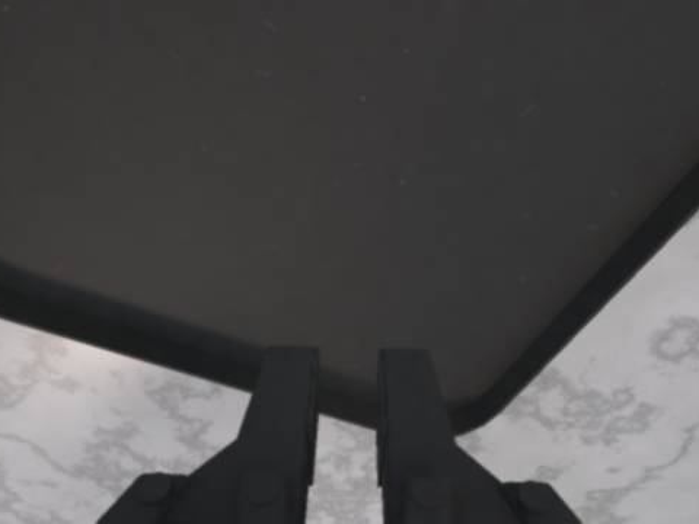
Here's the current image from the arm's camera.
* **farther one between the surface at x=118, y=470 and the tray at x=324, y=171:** the surface at x=118, y=470
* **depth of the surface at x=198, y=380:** 10.4 in
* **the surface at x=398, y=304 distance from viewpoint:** 9.1 in
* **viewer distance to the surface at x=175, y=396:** 10.7 in
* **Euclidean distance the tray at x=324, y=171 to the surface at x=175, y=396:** 6.2 in
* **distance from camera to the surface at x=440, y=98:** 7.0 in
